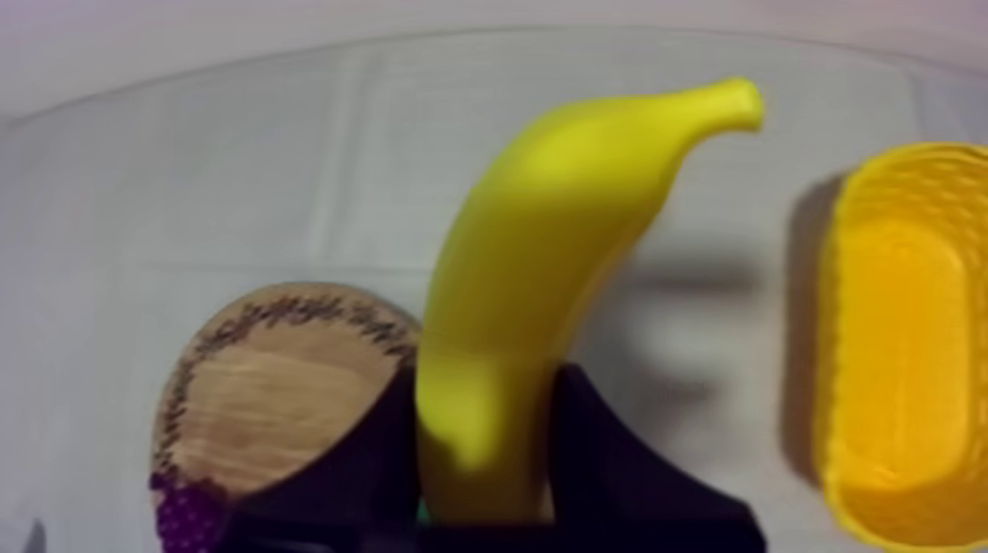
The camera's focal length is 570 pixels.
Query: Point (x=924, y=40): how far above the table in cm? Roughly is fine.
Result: 2 centimeters
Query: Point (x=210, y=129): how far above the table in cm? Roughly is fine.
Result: 0 centimeters
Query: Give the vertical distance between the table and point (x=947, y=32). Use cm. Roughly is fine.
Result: 3 centimeters
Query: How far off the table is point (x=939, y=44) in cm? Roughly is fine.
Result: 2 centimeters
